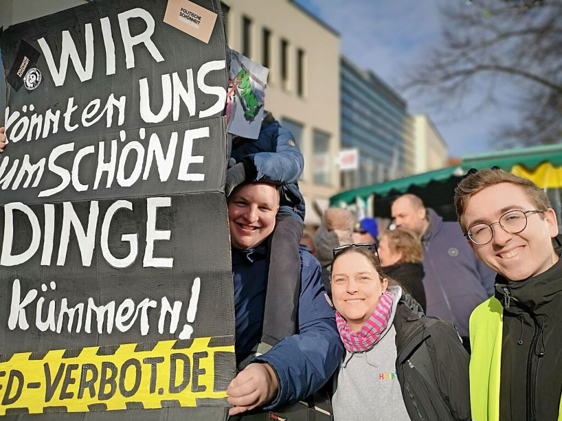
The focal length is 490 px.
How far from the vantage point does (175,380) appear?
1.67 m

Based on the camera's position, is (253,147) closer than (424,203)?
Yes

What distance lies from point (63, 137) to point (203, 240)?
768mm

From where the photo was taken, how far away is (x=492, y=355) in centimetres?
176

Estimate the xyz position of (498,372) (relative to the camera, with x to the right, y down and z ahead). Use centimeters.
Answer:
(77, 57, 172)

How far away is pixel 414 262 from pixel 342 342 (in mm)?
1289

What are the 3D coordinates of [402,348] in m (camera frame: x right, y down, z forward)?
(0.48, 0.55, 1.95)

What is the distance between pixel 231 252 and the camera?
2.07 metres

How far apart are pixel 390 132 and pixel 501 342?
186 ft

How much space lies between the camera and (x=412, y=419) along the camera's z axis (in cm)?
186

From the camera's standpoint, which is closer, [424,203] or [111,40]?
[111,40]

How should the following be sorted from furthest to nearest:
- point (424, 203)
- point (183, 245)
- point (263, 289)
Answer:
point (424, 203) → point (263, 289) → point (183, 245)

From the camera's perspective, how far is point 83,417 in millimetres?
1696

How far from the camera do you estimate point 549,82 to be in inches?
386

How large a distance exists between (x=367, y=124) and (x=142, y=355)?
148 ft

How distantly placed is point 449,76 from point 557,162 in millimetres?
5247

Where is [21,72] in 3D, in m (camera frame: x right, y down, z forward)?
(-1.10, -0.58, 2.06)

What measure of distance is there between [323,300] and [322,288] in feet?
0.21

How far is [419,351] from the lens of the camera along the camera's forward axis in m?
1.92

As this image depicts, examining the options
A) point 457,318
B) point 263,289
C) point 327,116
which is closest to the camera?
point 263,289

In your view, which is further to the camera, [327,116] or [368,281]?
[327,116]

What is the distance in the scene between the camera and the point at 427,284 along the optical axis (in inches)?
138

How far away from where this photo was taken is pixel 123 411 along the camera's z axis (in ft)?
5.51
